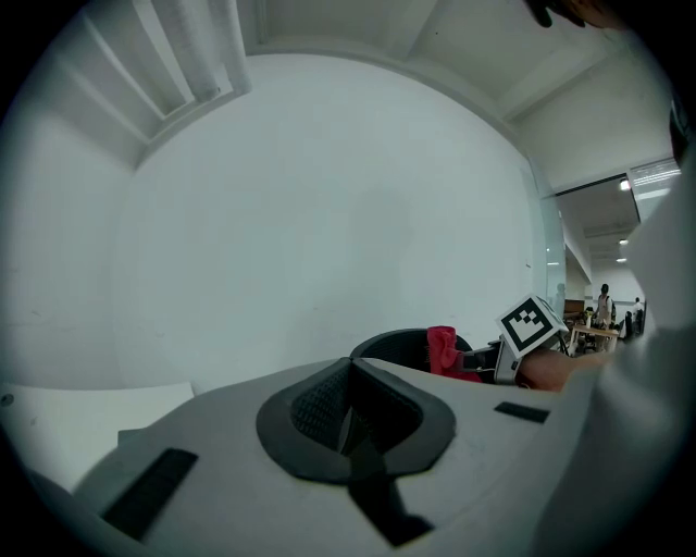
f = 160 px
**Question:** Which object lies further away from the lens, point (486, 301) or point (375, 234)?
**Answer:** My answer is point (486, 301).

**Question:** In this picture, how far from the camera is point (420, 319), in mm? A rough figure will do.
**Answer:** Somewhere near 588mm.

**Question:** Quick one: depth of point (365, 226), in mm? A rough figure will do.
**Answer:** Its depth is about 548mm.

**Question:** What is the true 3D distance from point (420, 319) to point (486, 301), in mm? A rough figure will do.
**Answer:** About 424mm, straight-line.

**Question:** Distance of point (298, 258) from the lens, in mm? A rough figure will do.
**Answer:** Roughly 502mm.

